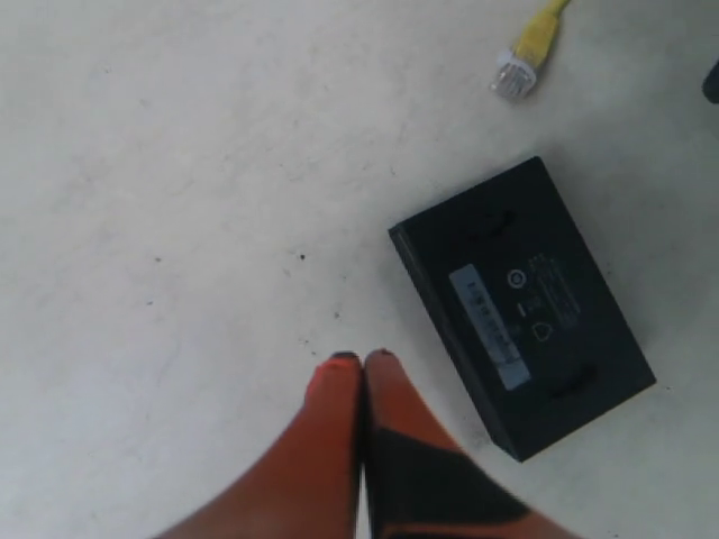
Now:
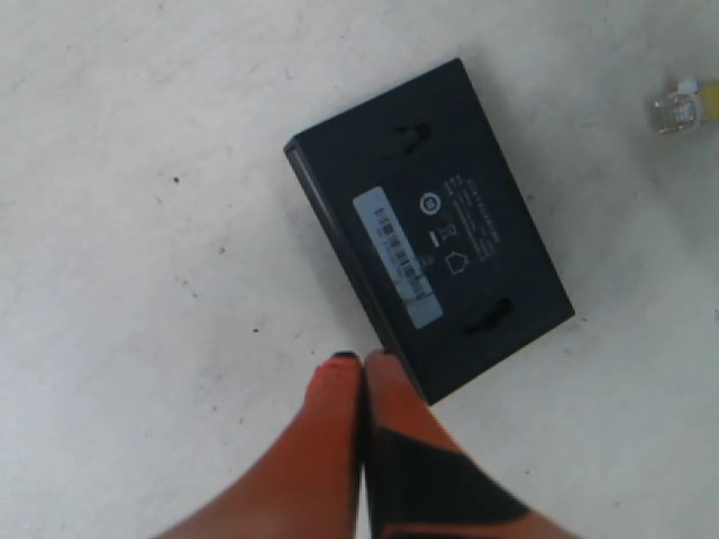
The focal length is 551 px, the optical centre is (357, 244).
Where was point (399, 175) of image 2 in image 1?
[488, 254]
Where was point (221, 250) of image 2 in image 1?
[336, 315]
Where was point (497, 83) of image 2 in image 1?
[573, 173]
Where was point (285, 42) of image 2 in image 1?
[391, 145]
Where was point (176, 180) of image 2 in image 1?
[303, 257]
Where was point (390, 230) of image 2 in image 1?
[481, 302]
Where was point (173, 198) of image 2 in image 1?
[299, 271]
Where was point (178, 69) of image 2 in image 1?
[306, 169]
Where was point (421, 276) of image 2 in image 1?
[510, 343]
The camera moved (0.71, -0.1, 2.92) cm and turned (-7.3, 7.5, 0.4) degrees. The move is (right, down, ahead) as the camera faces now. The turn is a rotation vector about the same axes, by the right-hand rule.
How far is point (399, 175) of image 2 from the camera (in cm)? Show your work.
In image 1: (488, 254)
Lens distortion: small
Corrected for the turn = (488, 254) rotated by (7.3, -7.5, -0.4) degrees = (414, 183)
Parallax in x = 414 - 399 = 15 px
Pixels from centre = 414 - 357 = 57 px
Depth = (focal length · move right - pixels from centre · move ahead) / parallax = (551 · 0.71 - 57 · 2.92) / 15 = (391.21 - 166.44) / 15 = 224.77 / 15 = 15.0 cm
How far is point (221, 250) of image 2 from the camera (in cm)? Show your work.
In image 1: (336, 315)
Lens distortion: small
Corrected for the turn = (336, 315) rotated by (7.3, -7.5, -0.4) degrees = (264, 245)
Parallax in x = 264 - 221 = 43 px
Pixels from centre = 264 - 357 = -93 px
Depth = (focal length · move right - pixels from centre · move ahead) / parallax = (551 · 0.71 - (-93) · 2.92) / 43 = (391.21 - (-271.56)) / 43 = 662.77 / 43 = 15.4 cm
